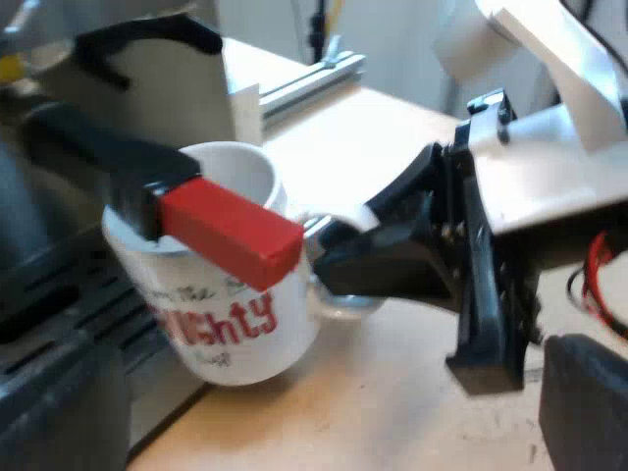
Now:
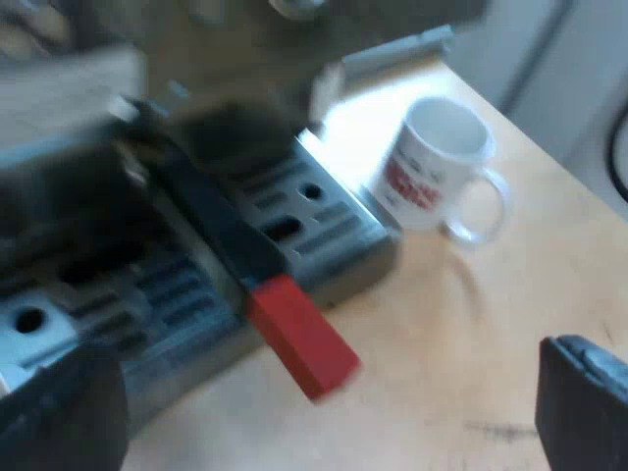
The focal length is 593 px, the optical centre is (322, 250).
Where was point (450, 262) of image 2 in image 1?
hidden
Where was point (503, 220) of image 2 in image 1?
hidden
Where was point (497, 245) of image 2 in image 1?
hidden
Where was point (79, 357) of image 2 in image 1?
on the gripper
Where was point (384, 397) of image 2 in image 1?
[445, 415]
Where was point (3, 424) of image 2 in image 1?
on the gripper
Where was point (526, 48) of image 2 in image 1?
hidden
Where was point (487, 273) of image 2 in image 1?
hidden
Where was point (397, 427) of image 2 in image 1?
[470, 442]
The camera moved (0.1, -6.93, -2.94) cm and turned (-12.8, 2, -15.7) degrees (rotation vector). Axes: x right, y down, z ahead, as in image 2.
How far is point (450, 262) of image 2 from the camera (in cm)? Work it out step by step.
Match in image 1: hidden, so can't triangulate
Depth ≈ 51.1 cm
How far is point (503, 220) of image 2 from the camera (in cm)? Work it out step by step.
Match in image 1: hidden, so can't triangulate
Depth ≈ 55.8 cm
